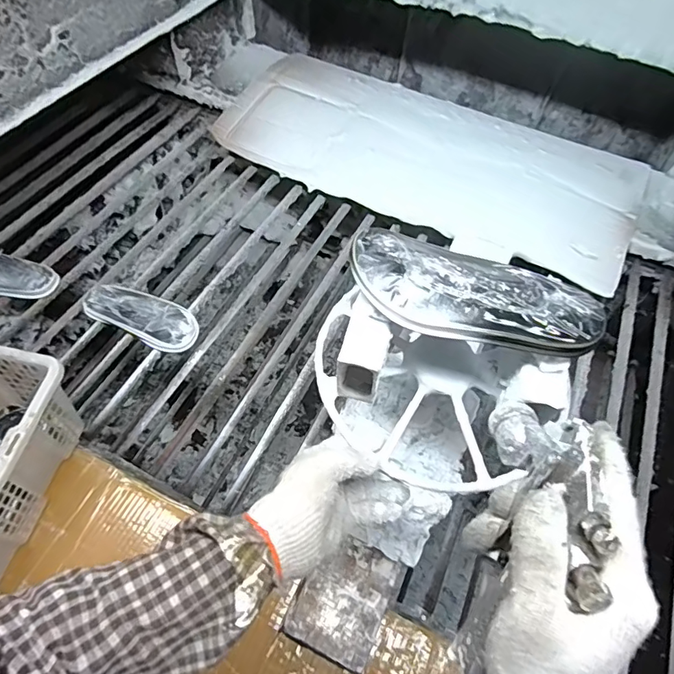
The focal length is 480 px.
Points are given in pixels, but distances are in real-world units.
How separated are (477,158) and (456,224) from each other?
0.709 ft

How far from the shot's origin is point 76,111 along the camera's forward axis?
1.243m

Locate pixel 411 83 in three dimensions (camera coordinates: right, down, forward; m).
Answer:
(0.264, -0.898, 1.690)

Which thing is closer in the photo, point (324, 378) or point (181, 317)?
point (324, 378)

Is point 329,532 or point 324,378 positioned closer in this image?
point 329,532

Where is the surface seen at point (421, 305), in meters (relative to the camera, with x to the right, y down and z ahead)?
(0.076, -0.029, 0.431)

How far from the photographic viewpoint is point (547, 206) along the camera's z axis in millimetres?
1021

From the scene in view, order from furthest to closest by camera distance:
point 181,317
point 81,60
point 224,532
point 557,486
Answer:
point 81,60
point 181,317
point 224,532
point 557,486

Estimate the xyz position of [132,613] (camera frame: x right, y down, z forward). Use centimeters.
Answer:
(-14.9, 20.1, 34.8)

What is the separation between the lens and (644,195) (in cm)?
108.6

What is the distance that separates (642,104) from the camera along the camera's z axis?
143.7 centimetres

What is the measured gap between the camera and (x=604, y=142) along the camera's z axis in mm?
1555

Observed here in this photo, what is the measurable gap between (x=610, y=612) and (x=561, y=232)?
2.970ft

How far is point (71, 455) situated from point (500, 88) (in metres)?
1.620

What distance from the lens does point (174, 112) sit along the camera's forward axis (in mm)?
1296

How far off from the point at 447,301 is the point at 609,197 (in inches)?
34.00

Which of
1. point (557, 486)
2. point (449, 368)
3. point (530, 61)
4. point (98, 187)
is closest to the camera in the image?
point (557, 486)

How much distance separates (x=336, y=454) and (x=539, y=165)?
38.23 inches

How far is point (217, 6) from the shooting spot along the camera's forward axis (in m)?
1.254

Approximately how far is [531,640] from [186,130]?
1.349 m

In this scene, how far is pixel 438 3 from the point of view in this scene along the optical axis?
1107 mm

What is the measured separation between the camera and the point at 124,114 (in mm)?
1272

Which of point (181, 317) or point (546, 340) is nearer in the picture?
point (546, 340)
